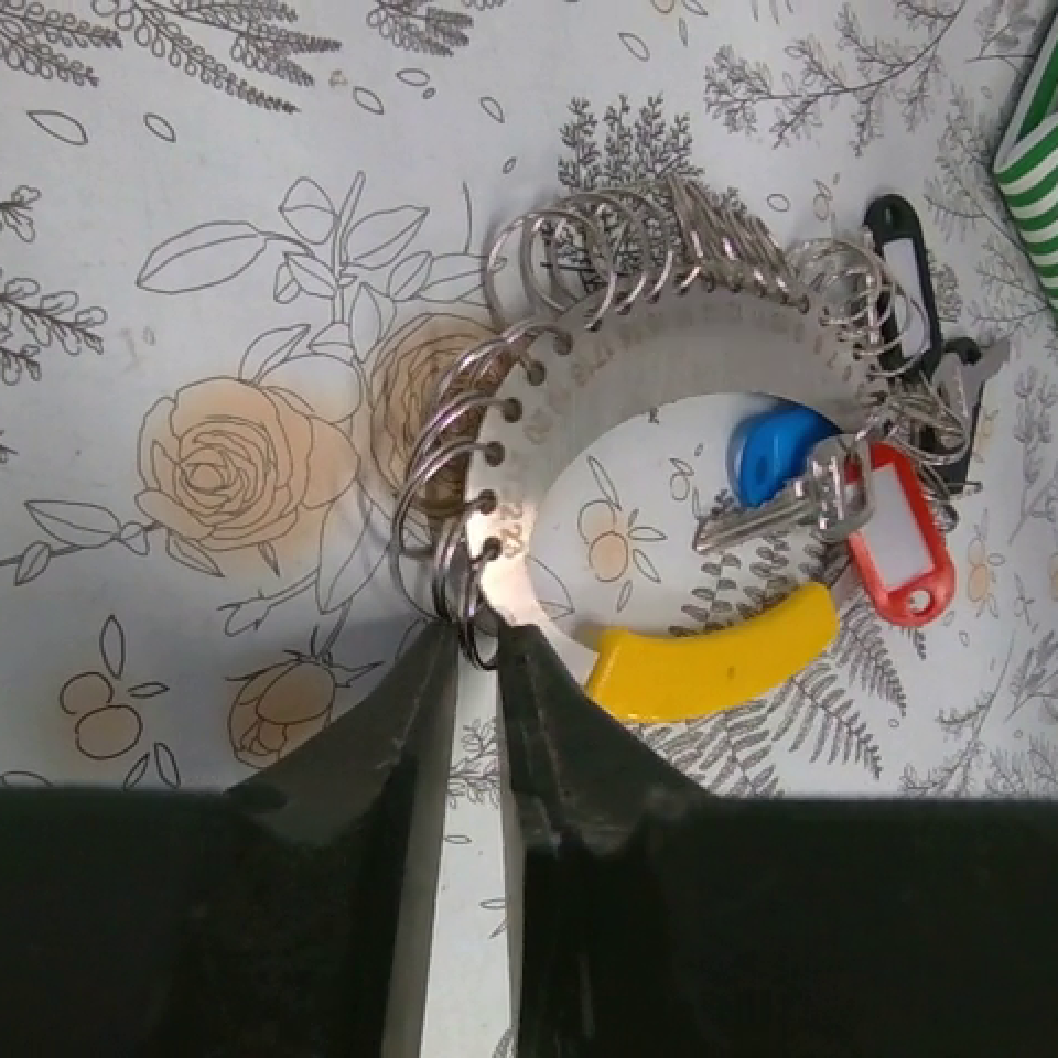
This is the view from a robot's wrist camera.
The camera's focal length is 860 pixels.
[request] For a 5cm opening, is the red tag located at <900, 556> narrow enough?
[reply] Yes
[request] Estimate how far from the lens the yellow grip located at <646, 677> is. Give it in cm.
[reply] About 17.1cm
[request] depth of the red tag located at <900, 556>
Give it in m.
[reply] About 0.206m
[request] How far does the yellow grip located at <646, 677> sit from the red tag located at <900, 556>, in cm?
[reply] About 7.9cm
